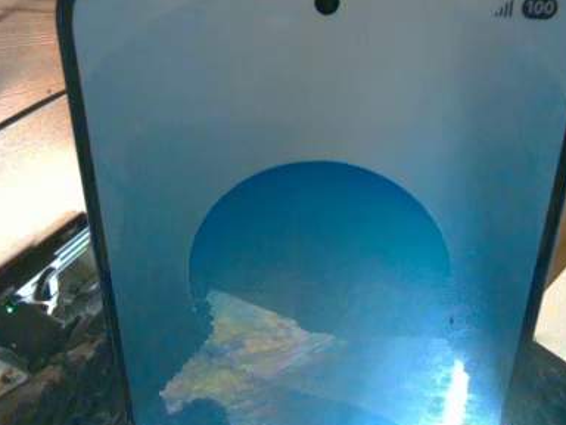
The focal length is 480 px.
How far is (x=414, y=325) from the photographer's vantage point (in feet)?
0.271

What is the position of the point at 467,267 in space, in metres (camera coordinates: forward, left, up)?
(0.078, -0.031, -0.009)

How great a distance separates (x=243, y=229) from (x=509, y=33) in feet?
0.162

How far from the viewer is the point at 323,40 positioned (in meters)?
0.067

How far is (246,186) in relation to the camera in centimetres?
7.6

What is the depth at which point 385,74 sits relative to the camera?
0.221 feet

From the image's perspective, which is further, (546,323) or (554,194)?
(546,323)

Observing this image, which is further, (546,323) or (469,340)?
(546,323)

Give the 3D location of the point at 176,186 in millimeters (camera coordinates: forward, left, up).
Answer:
(77, 17, 4)

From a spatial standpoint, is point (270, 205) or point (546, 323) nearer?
point (270, 205)

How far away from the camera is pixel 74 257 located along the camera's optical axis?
2.202ft

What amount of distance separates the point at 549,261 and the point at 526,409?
0.093 feet

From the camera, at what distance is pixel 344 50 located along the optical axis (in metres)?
0.067

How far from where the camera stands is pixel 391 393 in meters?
0.089

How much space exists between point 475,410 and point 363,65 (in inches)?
2.62

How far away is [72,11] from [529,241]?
7.7 cm

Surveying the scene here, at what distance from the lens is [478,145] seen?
0.070 metres

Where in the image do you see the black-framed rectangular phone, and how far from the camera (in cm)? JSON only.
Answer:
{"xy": [325, 223], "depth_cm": 7.8}
